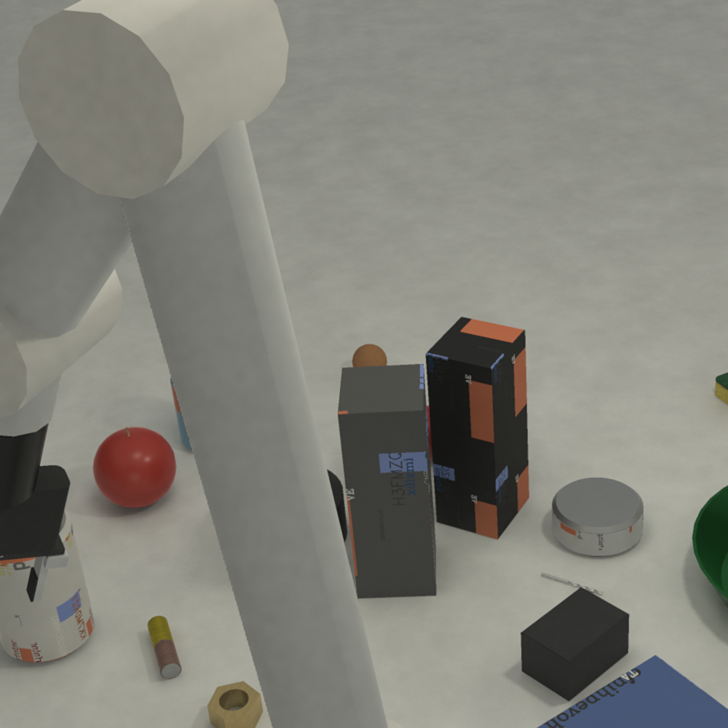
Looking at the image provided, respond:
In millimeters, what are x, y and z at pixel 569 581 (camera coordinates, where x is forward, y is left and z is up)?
(1271, -186, -197)

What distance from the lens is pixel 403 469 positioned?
120.0cm

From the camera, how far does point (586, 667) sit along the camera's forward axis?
114.8cm

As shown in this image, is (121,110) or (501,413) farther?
(501,413)

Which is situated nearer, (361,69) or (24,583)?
(24,583)

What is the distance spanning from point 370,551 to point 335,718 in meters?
0.397

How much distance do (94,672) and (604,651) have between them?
1.445ft

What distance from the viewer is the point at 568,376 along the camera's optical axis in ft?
5.151

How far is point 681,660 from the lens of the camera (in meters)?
1.179

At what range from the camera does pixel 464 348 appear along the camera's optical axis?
1265 mm

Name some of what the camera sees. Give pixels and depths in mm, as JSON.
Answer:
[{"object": "can", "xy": [598, 517], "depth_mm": 1296}, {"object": "battery", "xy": [164, 647], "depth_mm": 1217}]

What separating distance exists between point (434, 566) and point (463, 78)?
1337mm

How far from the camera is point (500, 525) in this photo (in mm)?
1332

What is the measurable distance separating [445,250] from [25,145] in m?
0.824

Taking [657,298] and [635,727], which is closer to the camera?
[635,727]

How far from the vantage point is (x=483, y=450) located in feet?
4.221

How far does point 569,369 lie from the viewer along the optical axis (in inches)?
62.31

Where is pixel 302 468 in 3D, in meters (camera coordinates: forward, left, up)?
(0.782, 0.034, -0.058)
